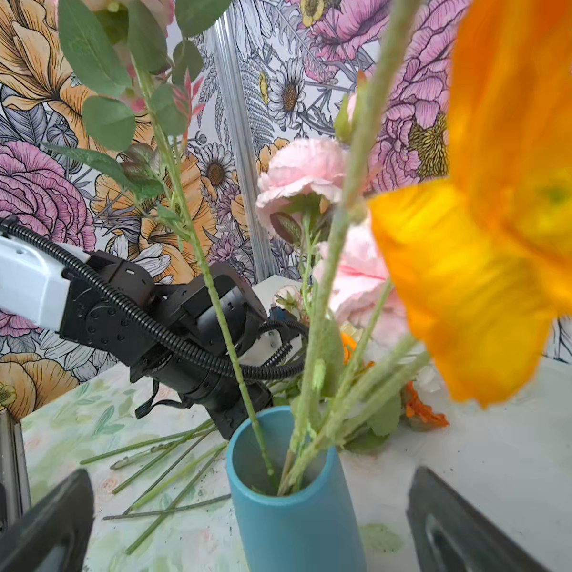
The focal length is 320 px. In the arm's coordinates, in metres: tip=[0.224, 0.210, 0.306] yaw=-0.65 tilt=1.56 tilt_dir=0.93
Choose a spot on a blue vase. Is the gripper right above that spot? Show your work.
Blue vase: pixel (299, 531)
Spot straight below the gripper: below the image
Offset right in the image ≈ 0.009 m
Offset up in the image ≈ 0.044 m
Image right, in the arm's axes = (cos(yaw), sin(yaw)) = (cos(-0.65), sin(-0.65)) = (0.796, -0.605)
Image up, in the arm's axes = (-sin(yaw), cos(yaw)) = (0.605, 0.796)
Move = offset right * image right + offset up * image up = 0.009 * (0.796, -0.605) + 0.044 * (0.605, 0.796) = (0.034, 0.030) m
Goal = tip + move = (0.224, 0.210) + (0.034, 0.030) = (0.258, 0.240) m
Length of the move = sqrt(0.034^2 + 0.030^2) = 0.045 m
Lined up (within 0.02 m)? 0.045 >= 0.02, so no
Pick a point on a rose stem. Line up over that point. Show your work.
Rose stem: pixel (197, 477)
Spot straight below the gripper: below the image
Offset right in the image ≈ -0.131 m
Offset up in the image ≈ 0.232 m
Image right, in the arm's axes = (cos(yaw), sin(yaw)) = (cos(-0.65), sin(-0.65)) = (0.796, -0.605)
Image up, in the arm's axes = (-sin(yaw), cos(yaw)) = (0.605, 0.796)
Move = offset right * image right + offset up * image up = -0.131 * (0.796, -0.605) + 0.232 * (0.605, 0.796) = (0.036, 0.264) m
Goal = tip + move = (0.224, 0.210) + (0.036, 0.264) = (0.260, 0.474) m
Length of the move = sqrt(0.036^2 + 0.264^2) = 0.266 m
Lined up to begin with (within 0.02 m)? 0.266 >= 0.02, so no
